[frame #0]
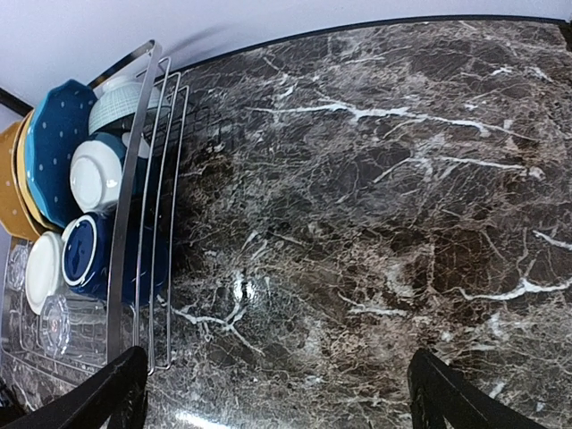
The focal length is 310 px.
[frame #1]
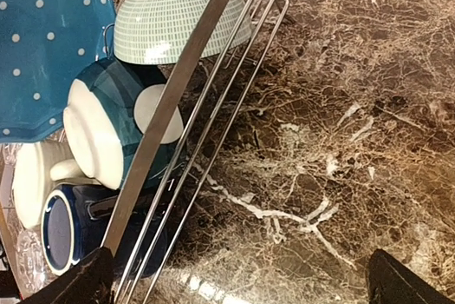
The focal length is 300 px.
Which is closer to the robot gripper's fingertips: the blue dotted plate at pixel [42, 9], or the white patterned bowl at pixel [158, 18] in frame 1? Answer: The white patterned bowl.
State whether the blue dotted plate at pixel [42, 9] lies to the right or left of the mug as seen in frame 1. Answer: Left.
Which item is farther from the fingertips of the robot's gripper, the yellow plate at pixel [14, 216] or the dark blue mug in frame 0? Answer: The yellow plate.
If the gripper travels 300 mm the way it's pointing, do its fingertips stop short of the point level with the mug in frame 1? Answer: No.
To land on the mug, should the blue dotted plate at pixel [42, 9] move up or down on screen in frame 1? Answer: Down.
